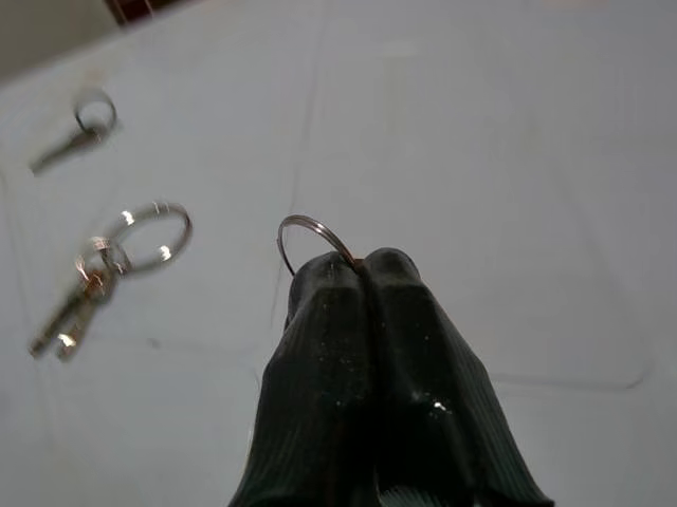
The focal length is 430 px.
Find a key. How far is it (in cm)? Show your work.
Position in the image: (90, 136)
Edges: (31, 166), (106, 128)
Span in the image = √((106 − 31)² + (166 − 128)²) = 84 px
Physical span ≈ 5.4 cm
Distance from the camera = focal length × physical span ÷ span in the image = 430 × 5.4 ÷ 84 = 27.6 cm
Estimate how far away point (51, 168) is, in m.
0.273
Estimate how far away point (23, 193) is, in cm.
25.8
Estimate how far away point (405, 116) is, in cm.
21.9
